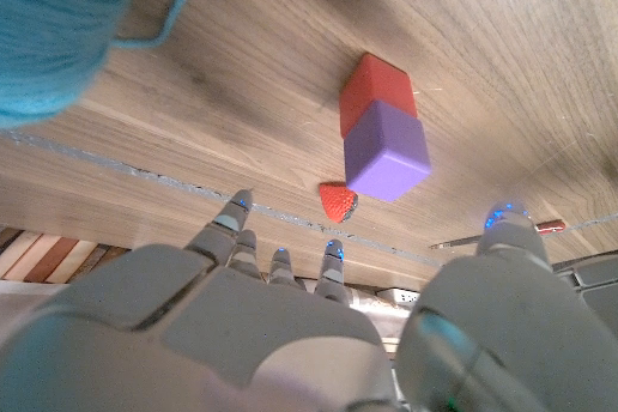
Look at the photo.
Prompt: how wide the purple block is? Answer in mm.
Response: The span of the purple block from edge to edge is 59 millimetres.

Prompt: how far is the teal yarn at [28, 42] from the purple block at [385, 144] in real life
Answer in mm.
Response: The Euclidean distance from the purple block at [385, 144] to the teal yarn at [28, 42] measures 150 millimetres.

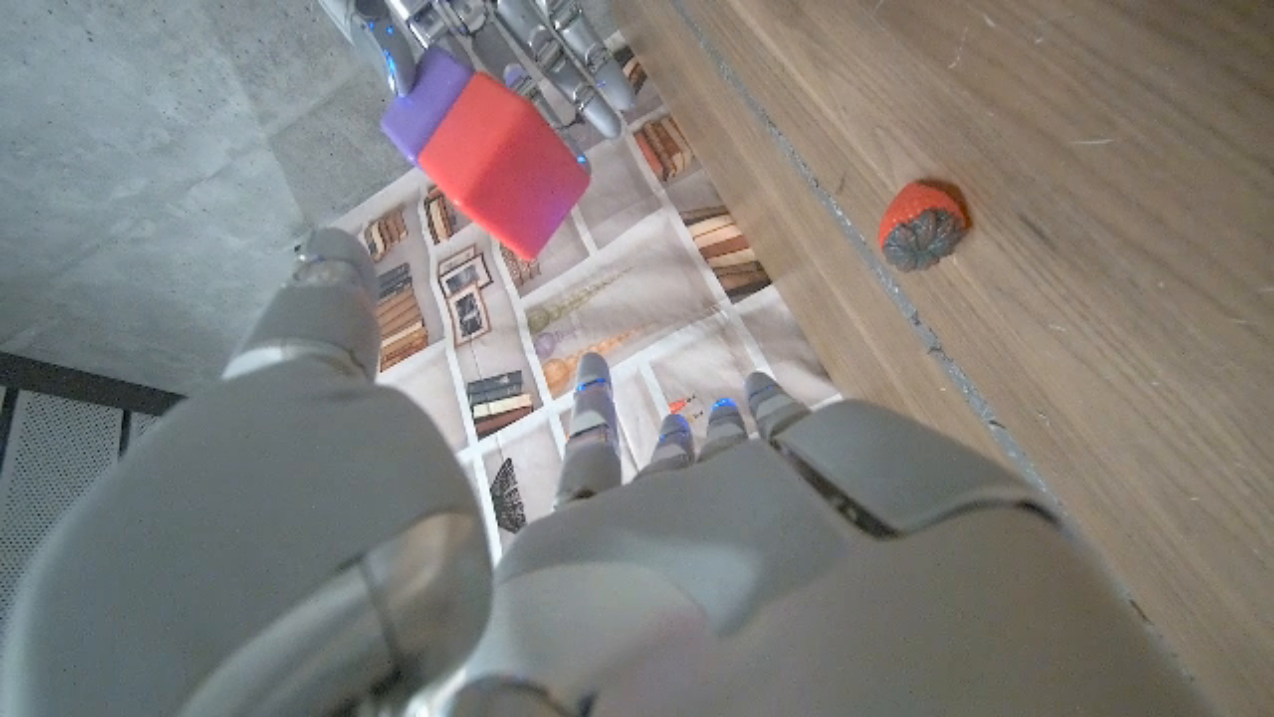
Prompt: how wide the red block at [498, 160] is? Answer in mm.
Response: The span of the red block at [498, 160] from edge to edge is 54 millimetres.

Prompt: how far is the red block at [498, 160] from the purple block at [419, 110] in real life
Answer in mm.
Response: The Euclidean distance from the purple block at [419, 110] to the red block at [498, 160] measures 55 millimetres.

